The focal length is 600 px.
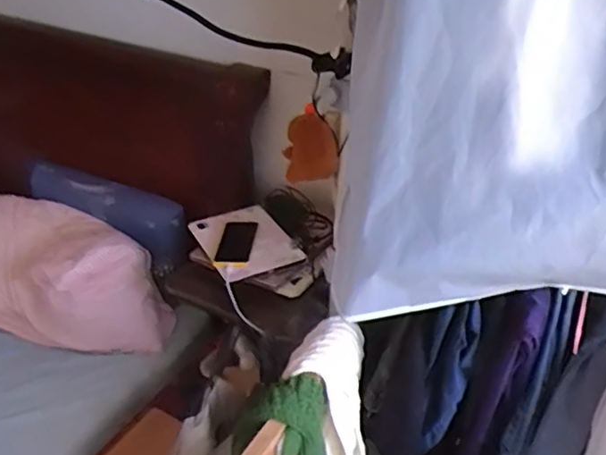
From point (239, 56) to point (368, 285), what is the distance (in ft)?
3.71

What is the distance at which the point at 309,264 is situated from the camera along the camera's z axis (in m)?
1.34

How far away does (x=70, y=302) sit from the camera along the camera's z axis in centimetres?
144.9

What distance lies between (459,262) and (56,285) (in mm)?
1046

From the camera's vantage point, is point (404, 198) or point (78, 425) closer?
point (404, 198)

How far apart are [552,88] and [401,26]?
16.7cm

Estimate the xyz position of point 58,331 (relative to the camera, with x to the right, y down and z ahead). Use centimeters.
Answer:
(-59.7, 25.3, 153.0)

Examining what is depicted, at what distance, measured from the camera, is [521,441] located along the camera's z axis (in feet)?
3.41

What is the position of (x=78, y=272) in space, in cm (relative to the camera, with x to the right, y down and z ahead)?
(-52.5, 10.4, 145.5)

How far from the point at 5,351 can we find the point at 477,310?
4.020ft

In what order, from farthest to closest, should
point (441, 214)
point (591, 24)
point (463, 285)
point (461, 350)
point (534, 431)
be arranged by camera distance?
point (534, 431)
point (461, 350)
point (463, 285)
point (441, 214)
point (591, 24)

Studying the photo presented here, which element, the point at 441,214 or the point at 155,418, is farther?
the point at 155,418

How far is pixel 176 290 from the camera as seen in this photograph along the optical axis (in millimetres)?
1347

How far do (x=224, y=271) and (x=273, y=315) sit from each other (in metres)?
0.14

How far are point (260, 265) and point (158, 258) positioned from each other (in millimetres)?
430

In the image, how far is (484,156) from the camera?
623mm

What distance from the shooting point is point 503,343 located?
92.9cm

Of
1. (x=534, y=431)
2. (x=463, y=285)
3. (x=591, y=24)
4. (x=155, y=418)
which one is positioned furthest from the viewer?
(x=155, y=418)

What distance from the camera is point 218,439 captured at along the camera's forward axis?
1.04 meters

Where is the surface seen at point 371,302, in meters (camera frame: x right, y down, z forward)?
(0.080, 0.087, 0.696)

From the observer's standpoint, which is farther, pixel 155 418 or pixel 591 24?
pixel 155 418

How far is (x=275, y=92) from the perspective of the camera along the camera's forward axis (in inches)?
56.29

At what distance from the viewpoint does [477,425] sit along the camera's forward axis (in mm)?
1120
